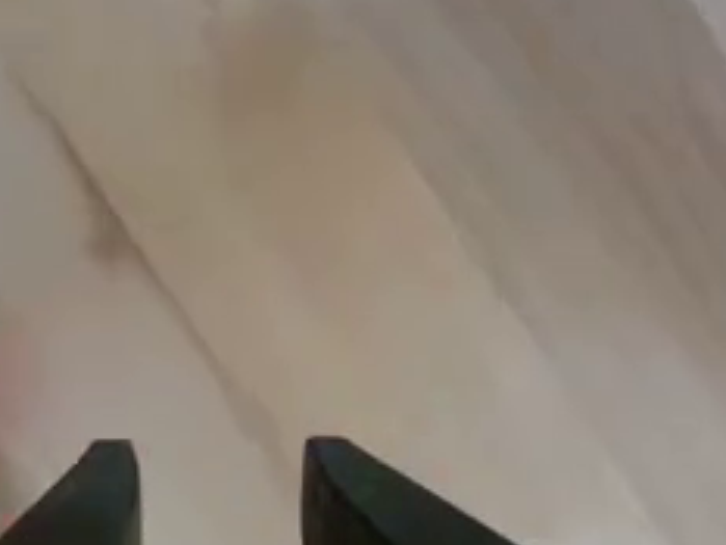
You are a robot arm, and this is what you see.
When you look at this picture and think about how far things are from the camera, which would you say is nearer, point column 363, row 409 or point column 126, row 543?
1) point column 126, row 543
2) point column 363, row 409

1

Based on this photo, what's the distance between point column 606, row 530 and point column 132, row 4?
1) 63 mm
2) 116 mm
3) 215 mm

2

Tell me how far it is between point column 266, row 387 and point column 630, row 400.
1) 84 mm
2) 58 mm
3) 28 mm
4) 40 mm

2

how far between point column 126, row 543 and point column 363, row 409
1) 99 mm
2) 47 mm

1

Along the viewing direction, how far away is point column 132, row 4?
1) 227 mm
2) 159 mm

2

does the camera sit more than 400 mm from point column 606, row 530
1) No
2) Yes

1

